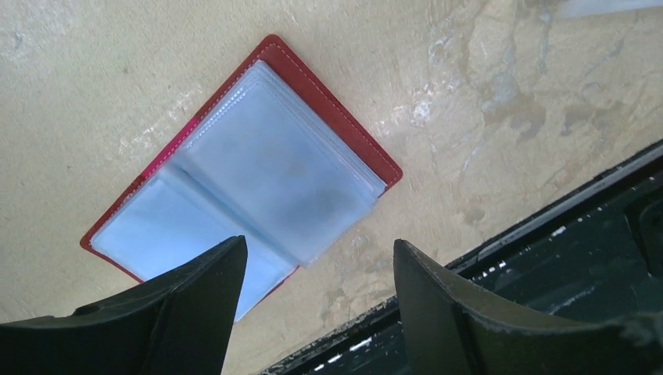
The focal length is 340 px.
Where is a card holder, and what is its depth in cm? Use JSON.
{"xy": [272, 172], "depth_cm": 17.8}
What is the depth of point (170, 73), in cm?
16.2
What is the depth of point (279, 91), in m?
0.165
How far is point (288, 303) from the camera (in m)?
0.228
